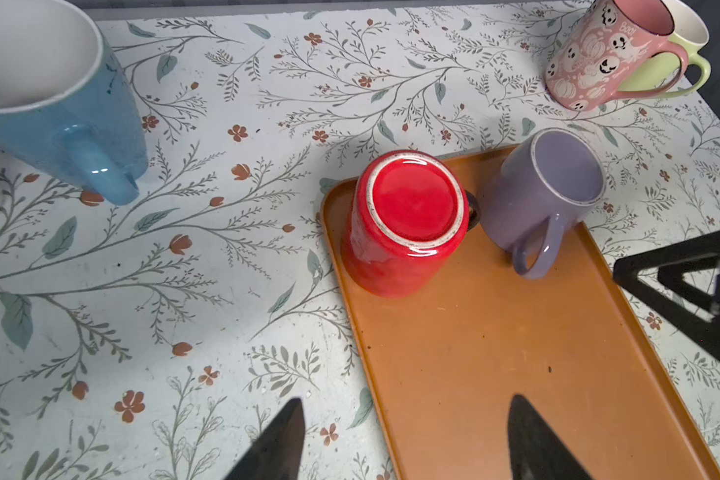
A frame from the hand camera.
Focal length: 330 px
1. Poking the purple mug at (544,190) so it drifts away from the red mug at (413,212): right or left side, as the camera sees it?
left
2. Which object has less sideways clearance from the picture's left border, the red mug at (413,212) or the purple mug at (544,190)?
the red mug
